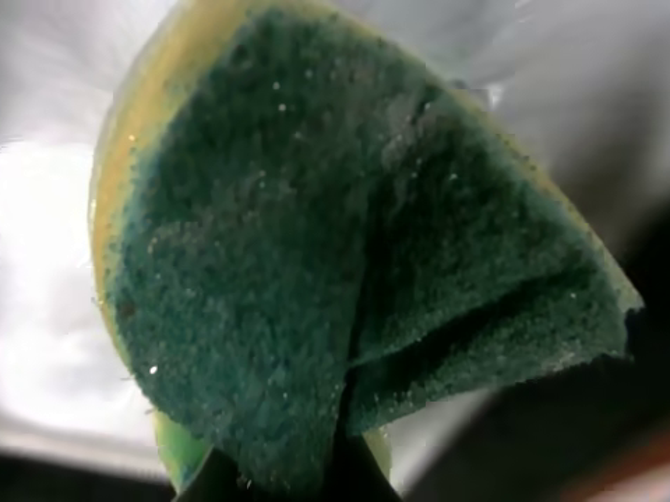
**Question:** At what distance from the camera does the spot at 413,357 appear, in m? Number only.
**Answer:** 0.076

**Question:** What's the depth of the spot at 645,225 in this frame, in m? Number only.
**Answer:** 0.134

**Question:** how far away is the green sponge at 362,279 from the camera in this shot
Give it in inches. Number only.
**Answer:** 2.8

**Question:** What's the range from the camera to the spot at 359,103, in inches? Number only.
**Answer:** 2.6

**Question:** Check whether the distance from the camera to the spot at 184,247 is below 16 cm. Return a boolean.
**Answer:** True

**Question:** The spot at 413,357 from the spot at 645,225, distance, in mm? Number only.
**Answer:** 97

